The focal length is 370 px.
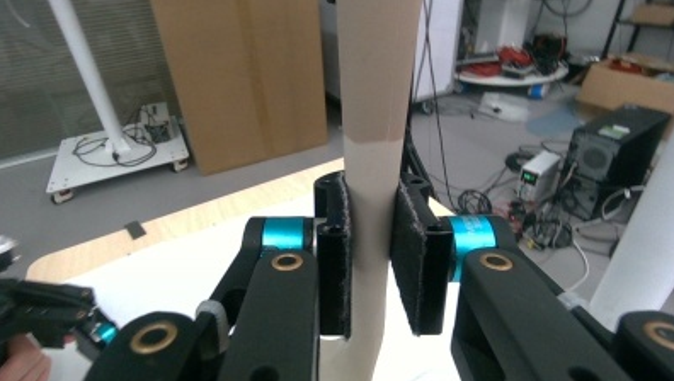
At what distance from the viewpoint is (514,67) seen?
2549mm

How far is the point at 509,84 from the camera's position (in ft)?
8.018

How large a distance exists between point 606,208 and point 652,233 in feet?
5.454

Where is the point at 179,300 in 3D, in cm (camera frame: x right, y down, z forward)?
(-19.1, 13.3, 44.4)

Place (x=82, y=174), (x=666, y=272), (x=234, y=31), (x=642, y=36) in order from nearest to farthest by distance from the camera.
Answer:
(x=666, y=272) < (x=234, y=31) < (x=82, y=174) < (x=642, y=36)

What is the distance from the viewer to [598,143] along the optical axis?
134.2cm

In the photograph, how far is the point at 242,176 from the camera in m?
1.870

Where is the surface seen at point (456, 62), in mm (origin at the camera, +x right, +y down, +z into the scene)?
(854, -918, 2650)

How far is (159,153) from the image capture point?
1.909 meters

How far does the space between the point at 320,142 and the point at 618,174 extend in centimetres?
136.3

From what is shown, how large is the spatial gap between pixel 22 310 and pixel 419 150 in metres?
1.969

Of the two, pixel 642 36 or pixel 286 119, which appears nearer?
pixel 286 119

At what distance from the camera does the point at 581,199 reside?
59.00 inches

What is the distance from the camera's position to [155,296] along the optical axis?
1.472ft

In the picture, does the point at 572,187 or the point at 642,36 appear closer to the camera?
the point at 572,187

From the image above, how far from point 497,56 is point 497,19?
254mm

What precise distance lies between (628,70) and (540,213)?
131.5cm

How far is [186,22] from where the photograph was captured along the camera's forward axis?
1.530 meters

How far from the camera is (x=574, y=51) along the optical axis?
2792 millimetres

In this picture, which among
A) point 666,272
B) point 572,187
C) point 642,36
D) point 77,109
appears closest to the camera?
point 666,272

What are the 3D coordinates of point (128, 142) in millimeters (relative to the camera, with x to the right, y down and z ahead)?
(-1128, -262, 1967)

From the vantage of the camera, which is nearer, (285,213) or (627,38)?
(285,213)

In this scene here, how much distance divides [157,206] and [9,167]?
3.661 ft
